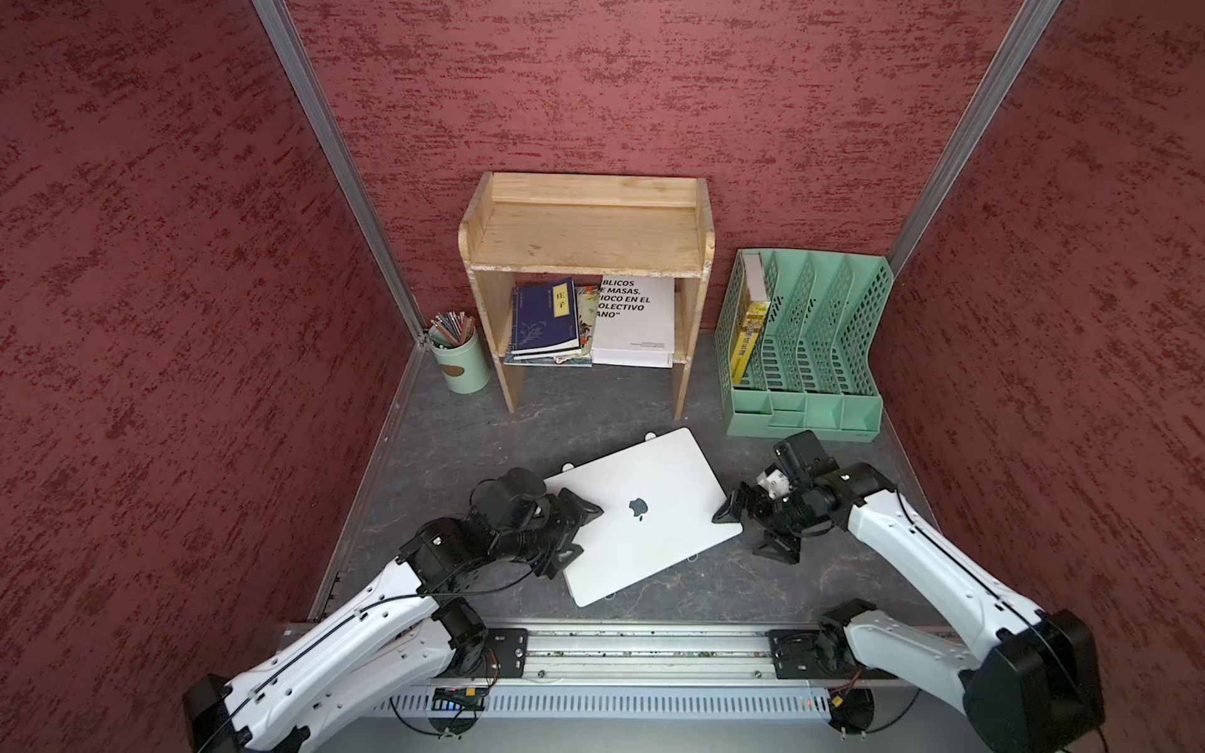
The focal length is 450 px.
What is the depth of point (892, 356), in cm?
110.5
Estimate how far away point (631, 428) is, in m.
1.042
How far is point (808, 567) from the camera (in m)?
0.853
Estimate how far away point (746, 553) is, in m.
0.869
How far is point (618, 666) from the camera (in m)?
0.749
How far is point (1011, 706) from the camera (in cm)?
40.0
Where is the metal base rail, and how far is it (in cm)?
(503, 671), 73.7 cm
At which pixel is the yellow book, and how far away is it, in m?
(741, 360), 1.048 m
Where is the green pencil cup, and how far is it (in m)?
(470, 374), 1.066 m
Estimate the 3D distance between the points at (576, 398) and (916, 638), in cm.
76.1
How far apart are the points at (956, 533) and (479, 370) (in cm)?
106.3
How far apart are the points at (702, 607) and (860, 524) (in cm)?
37.4
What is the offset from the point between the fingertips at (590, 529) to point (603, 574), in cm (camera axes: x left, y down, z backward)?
-2.1, 7.2, -0.2
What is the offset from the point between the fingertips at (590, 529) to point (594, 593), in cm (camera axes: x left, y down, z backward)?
-0.7, 9.6, 1.2
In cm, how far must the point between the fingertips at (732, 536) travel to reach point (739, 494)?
10.2
